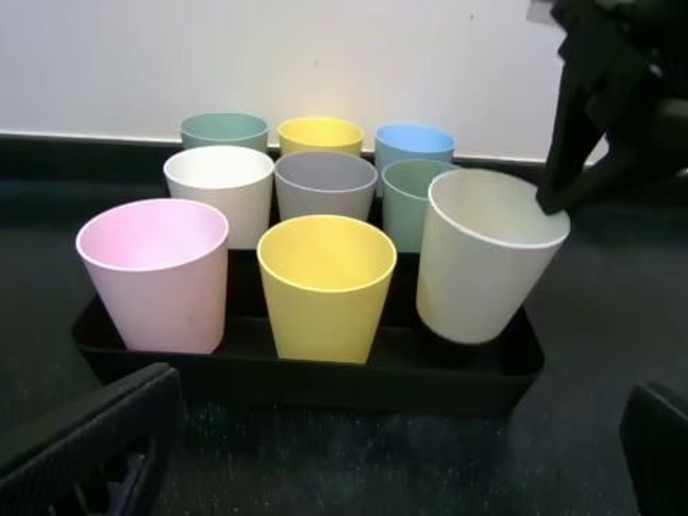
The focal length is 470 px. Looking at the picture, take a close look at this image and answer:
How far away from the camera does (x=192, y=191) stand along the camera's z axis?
330 mm

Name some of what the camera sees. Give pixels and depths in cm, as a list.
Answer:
- black tray (360, 380): 27.0 cm

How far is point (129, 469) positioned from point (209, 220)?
0.766ft

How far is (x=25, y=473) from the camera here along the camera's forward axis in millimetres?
61

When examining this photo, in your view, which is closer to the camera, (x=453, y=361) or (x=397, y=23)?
(x=453, y=361)

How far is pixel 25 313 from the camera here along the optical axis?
341 millimetres

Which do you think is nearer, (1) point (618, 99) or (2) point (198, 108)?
(1) point (618, 99)

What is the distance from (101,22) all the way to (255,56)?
150 millimetres

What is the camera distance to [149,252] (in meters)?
0.310

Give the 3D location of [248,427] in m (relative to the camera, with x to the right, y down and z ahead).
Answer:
(-0.054, 0.097, 0.270)

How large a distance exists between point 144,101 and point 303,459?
0.425 meters

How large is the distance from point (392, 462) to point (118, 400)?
20.4 cm

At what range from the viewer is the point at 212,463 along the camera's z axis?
251 millimetres

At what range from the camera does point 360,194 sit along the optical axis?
0.346 metres

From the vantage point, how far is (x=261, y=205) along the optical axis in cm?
36.2

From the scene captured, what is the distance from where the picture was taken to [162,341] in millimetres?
281

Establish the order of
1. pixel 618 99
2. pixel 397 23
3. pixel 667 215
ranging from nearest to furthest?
1. pixel 618 99
2. pixel 397 23
3. pixel 667 215

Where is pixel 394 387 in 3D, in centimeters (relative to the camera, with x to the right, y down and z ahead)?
(3.0, 7.7, 27.2)
